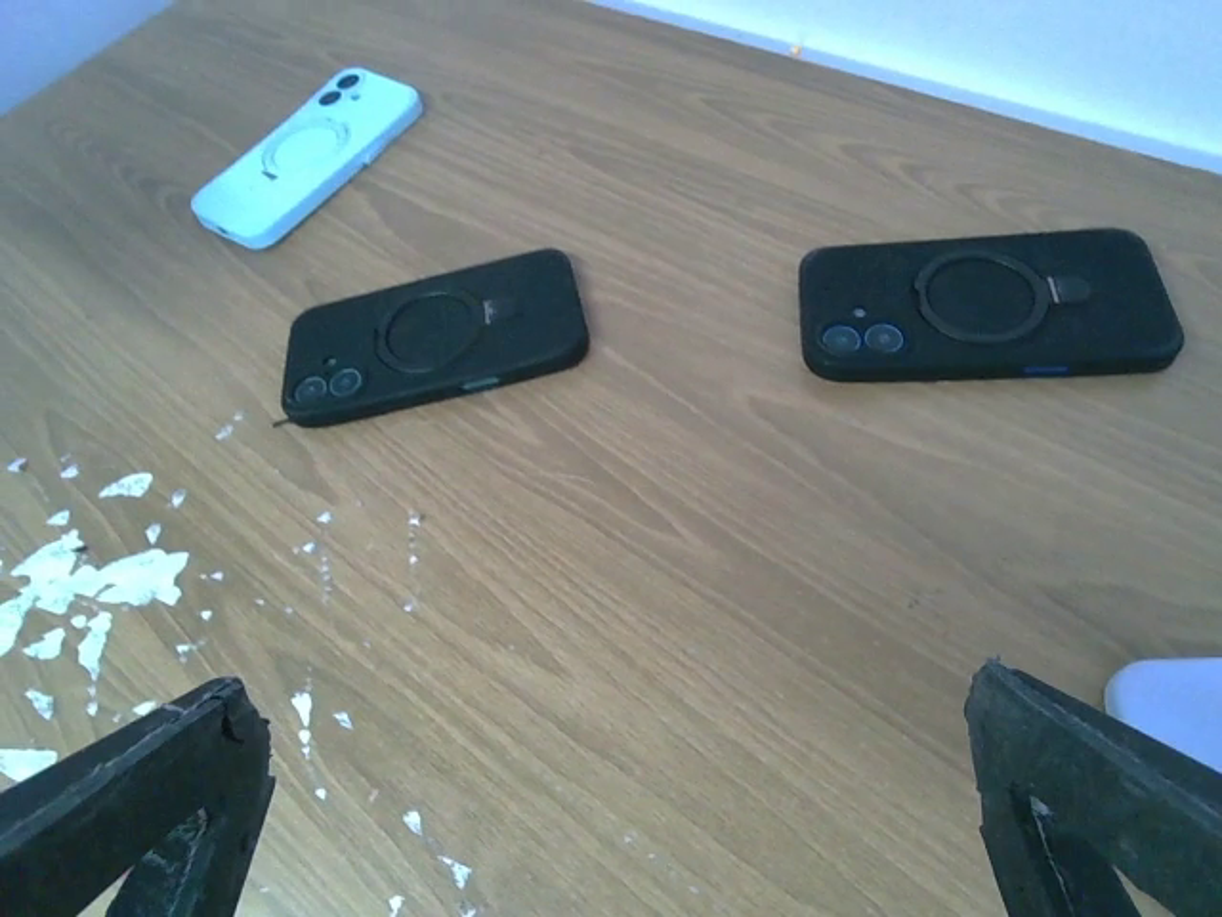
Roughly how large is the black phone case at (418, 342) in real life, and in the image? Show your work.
Physical span ≈ 15.1 cm
Endpoints: (285, 376), (581, 302)
Span in pixels = sqrt((581 - 285)^2 + (376 - 302)^2) = 305 px
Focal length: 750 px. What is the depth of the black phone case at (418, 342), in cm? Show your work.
Depth = focal length * physical span / span in pixels = 750 * 15.1 / 305 = 37.1 cm
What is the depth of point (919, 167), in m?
0.387
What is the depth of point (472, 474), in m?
0.335
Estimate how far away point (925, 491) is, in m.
0.296
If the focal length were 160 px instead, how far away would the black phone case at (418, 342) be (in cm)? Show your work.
Depth = focal length * physical span / span in pixels = 160 * 15.1 / 305 = 7.9 cm
